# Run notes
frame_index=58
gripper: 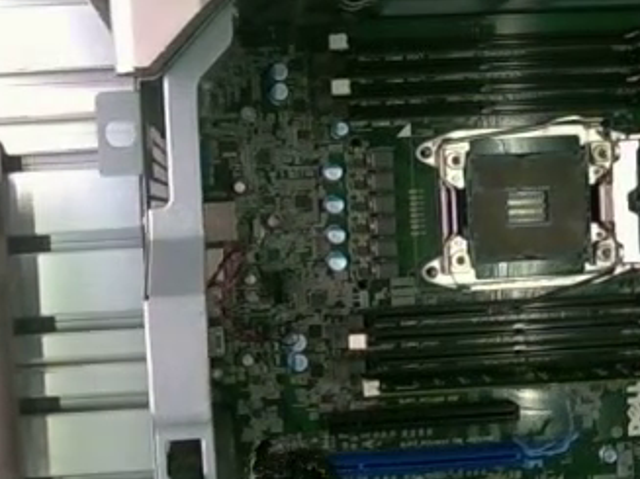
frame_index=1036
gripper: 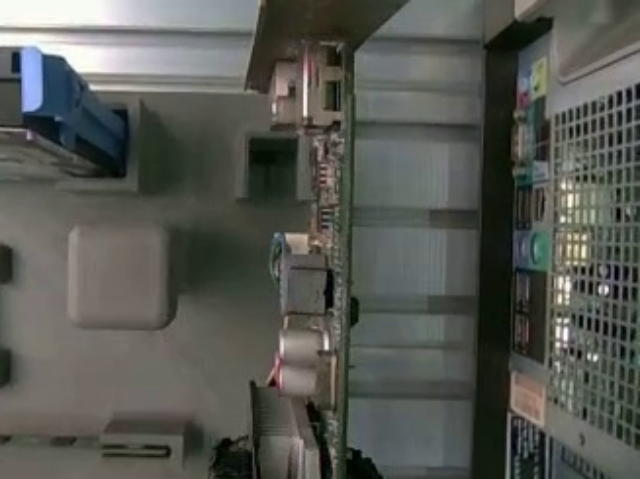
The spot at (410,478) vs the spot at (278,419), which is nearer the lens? the spot at (278,419)
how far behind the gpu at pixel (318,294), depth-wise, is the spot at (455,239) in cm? 21.8 cm
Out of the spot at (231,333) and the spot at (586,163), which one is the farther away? the spot at (231,333)
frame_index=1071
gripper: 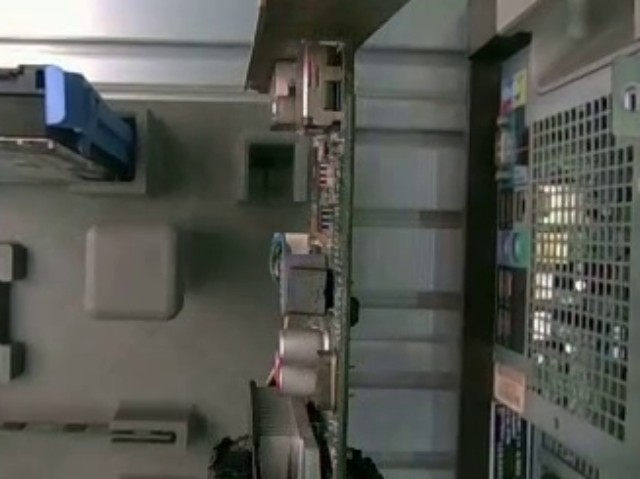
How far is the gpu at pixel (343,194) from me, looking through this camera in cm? 13.5 cm
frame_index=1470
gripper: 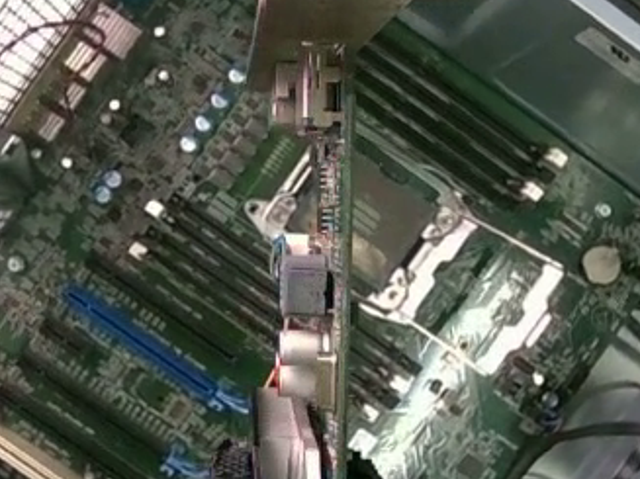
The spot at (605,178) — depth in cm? 40.6 cm
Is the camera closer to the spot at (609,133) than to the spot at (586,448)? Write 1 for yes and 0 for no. 1
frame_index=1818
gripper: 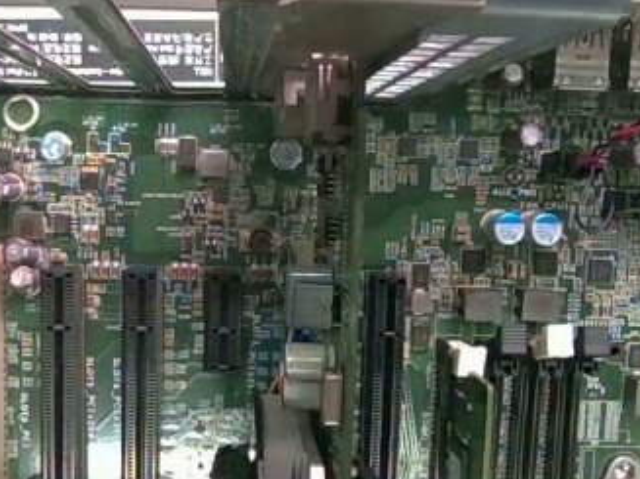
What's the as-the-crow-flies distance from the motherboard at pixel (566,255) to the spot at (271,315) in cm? 7.9 cm
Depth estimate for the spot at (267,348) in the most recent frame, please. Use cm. 20.0 cm
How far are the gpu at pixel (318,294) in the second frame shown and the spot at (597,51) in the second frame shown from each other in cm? 18.4 cm
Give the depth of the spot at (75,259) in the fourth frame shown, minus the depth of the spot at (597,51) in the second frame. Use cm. 10.2 cm
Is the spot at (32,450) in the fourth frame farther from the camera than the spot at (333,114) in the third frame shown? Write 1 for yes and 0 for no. 1
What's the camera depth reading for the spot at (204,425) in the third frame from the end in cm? 37.1 cm
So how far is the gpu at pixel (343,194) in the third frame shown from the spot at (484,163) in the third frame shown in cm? 24.4 cm
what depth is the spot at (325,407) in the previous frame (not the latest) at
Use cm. 14.3 cm
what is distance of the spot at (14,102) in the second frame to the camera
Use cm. 19.3 cm
